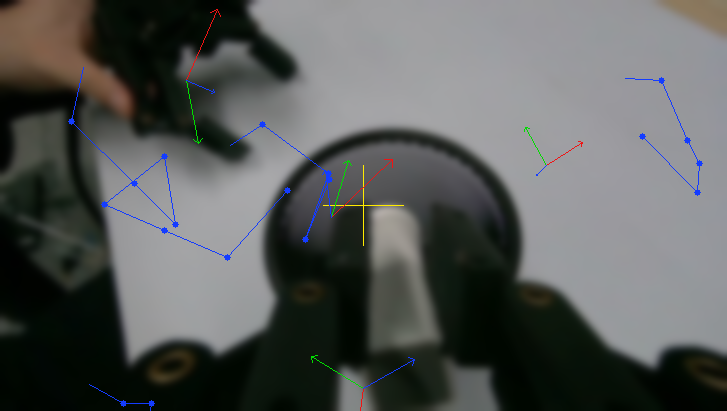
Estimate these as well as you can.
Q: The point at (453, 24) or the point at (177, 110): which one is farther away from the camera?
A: Of the point at (453, 24) and the point at (177, 110), the more remote from the camera is the point at (453, 24).
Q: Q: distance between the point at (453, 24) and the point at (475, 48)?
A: The distance from the point at (453, 24) to the point at (475, 48) is 4.1 cm.
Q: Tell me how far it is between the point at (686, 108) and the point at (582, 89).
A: As the crow flies, the point at (686, 108) to the point at (582, 89) is 7.2 cm.
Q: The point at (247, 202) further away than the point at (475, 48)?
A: No.
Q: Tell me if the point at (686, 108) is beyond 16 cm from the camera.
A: Yes.
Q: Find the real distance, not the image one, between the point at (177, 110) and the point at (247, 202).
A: The real-world distance between the point at (177, 110) and the point at (247, 202) is approximately 7.7 cm.
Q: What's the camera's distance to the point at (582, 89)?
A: The distance from the camera to the point at (582, 89) is 29.6 cm.
